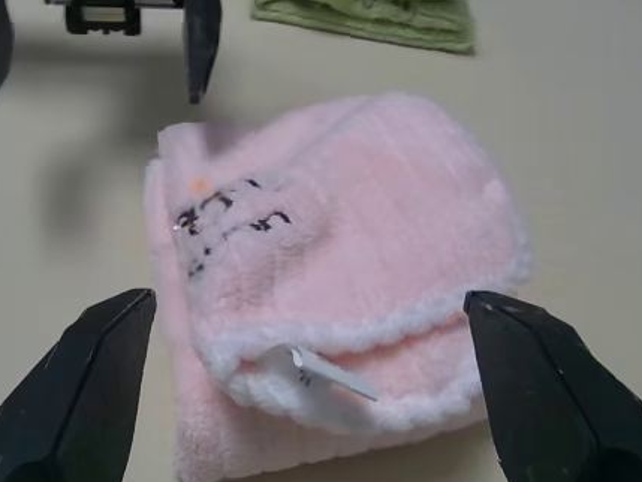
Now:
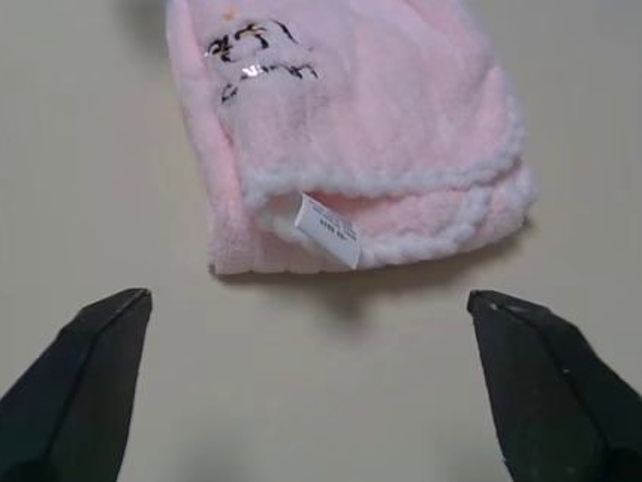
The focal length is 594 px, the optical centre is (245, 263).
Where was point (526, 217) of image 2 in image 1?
hidden
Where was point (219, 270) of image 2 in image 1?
[187, 481]
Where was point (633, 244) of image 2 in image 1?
out of view
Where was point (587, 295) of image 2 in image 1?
out of view
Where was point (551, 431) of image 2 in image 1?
on the gripper
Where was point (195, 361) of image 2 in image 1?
out of view
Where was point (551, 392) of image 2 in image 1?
on the gripper
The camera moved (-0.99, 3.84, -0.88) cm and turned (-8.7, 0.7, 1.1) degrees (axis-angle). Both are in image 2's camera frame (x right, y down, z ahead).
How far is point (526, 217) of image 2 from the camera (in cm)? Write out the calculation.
Same point in image 1: hidden, so can't triangulate
Estimated depth ~ 23.5 cm
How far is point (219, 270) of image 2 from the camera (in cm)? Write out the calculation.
Same point in image 1: (187, 481)
Lens distortion: small
With the camera's turn undone = (187, 481) rotated by (8.7, -0.7, -1.1) degrees = (185, 385)
Disparity in y = 385 - 270 = 115 px
Pixels from centre = 385 - 263 = 122 px
Depth = (focal length * move down - pixels from centre * move ahead) / disparity = (594 * 3.84 - 122 * (-0.88)) / 115 = (2280.96 - (-107.36)) / 115 = 2388.32 / 115 = 20.8 cm
